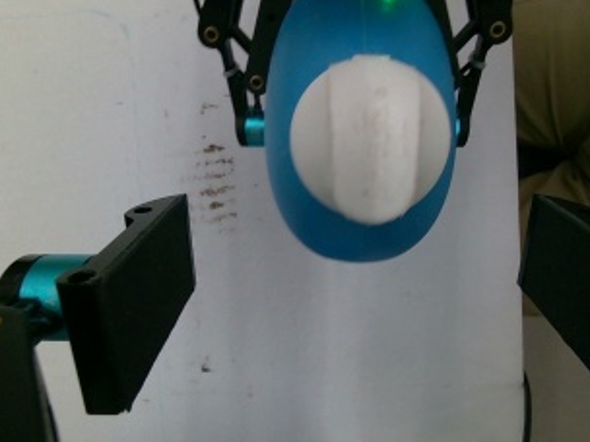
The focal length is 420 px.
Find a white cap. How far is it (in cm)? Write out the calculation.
Pixel: (373, 130)
Edge pixels: (312, 194), (426, 80)
Size in the image = sqrt((426 - 312)^2 + (194 - 80)^2) = 161 px
Actual size: about 3.3 cm
Distance = focal length * actual size / size in the image = 420 * 3.3 / 161 = 8.6 cm
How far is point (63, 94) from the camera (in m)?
0.34
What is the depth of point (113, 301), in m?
0.07
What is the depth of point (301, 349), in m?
0.34
